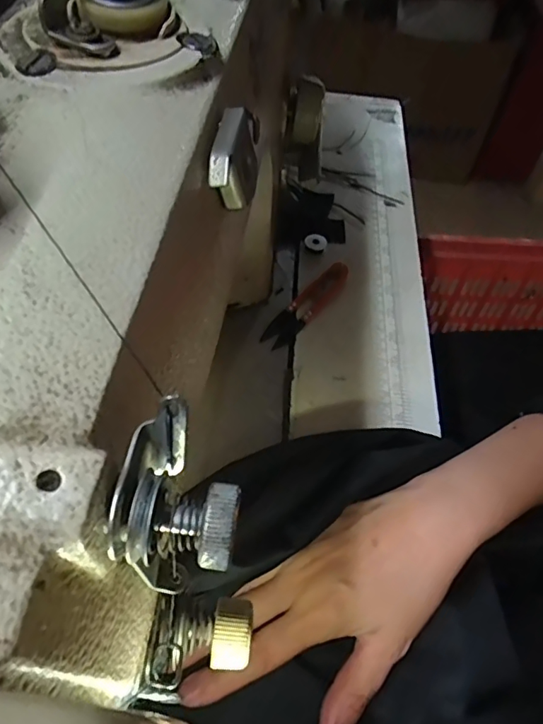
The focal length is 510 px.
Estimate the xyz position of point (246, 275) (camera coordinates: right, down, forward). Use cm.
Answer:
(-1.9, -6.6, 39.0)

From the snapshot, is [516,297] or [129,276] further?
[516,297]

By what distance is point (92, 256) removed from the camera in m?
0.111

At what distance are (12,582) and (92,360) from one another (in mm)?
40

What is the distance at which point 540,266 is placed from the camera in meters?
0.810

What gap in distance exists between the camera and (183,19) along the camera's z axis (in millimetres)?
175

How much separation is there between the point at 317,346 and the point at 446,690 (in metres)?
0.233

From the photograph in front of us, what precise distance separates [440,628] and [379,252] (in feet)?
1.023

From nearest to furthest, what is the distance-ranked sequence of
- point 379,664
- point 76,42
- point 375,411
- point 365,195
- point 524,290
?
point 76,42
point 379,664
point 375,411
point 365,195
point 524,290

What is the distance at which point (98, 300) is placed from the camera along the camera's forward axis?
106mm

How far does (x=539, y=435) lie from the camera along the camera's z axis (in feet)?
1.016

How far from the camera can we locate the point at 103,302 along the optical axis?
0.106 m

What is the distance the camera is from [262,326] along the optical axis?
414 millimetres

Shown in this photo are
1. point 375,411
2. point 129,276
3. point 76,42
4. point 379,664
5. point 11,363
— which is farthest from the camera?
point 375,411

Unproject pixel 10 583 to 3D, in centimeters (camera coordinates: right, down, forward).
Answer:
(-3.8, 3.3, 7.5)

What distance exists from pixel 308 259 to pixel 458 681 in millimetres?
328

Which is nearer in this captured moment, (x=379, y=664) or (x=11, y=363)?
(x=11, y=363)

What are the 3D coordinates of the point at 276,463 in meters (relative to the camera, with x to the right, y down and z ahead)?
(0.003, 0.063, 0.315)

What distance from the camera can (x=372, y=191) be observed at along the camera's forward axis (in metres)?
0.511

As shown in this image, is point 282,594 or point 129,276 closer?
point 129,276

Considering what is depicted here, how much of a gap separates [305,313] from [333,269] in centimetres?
5.1

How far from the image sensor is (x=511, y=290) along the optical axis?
86.6 centimetres
